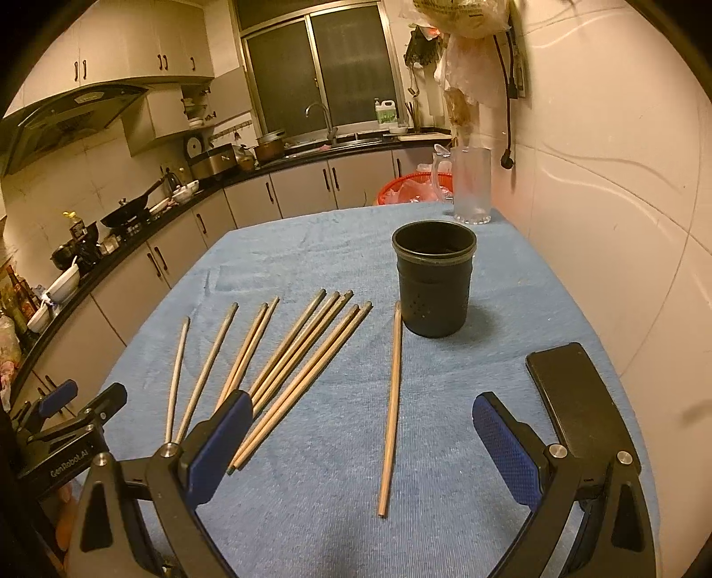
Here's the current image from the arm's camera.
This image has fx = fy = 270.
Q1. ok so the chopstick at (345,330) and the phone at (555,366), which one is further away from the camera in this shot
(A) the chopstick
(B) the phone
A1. (A)

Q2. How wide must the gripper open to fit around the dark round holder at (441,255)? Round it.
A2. 3 inches

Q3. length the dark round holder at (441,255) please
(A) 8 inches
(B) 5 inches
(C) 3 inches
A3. (B)

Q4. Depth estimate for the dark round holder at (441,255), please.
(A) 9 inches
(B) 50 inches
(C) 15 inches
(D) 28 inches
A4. (A)

